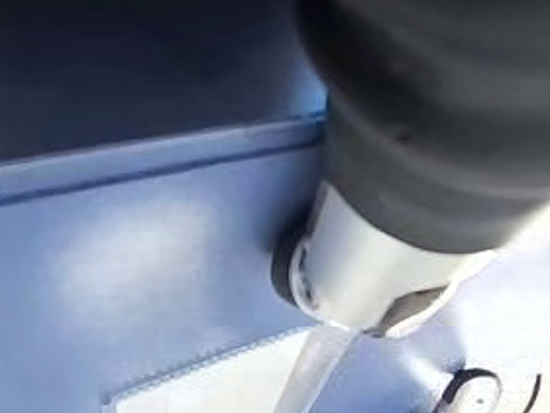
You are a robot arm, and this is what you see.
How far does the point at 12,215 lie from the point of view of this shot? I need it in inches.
approximately 3.2 in
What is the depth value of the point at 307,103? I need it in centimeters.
approximately 9.0 cm
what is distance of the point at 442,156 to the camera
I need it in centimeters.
approximately 6.6 cm
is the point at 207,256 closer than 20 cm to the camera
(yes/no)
yes
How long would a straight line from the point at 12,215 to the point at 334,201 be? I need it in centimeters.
approximately 4.6 cm
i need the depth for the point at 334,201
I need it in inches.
approximately 3.3 in
